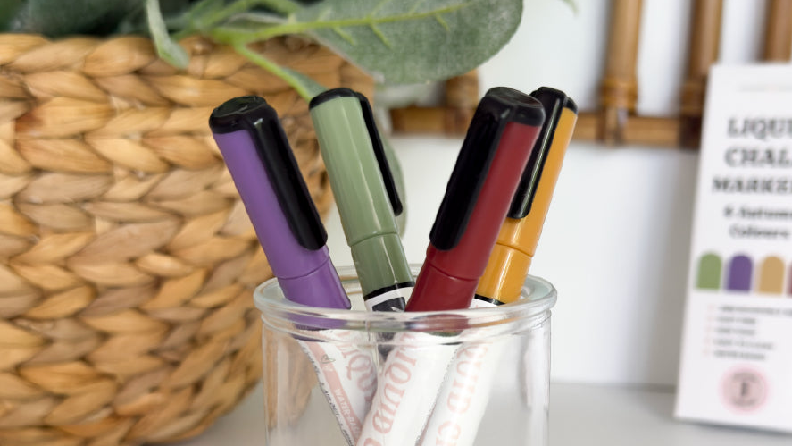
Measure the straight-line distance from the yellow marker @ <529, 202> to the green marker @ <363, 195>. Measure in centimeters. Answer: 4 cm
what's the real distance the product packaging box @ <763, 246> to the dark red marker @ <478, 198>
Measure in centimeters. Answer: 29 cm
Need depth of the dark red marker @ <478, 198> from the camera. Measure in centimeters. Answer: 30 cm
How far away does the green marker @ <363, 195> sit from the point where this was shot (centimeters)? Answer: 32 cm
So how far away from us is the spot at <351, 417> in this picture (centimeters)? Answer: 32 cm
